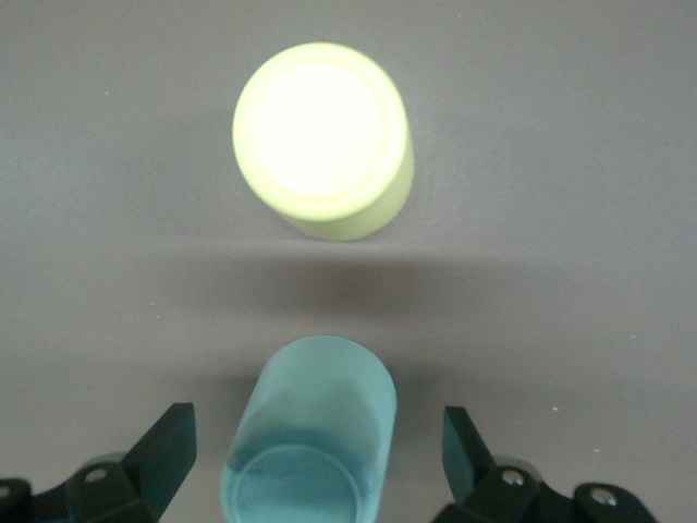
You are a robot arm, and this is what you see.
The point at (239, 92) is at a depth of 21.4 centimetres.
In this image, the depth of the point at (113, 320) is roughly 22.8 centimetres.
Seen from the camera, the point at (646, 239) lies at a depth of 21.0 centimetres.
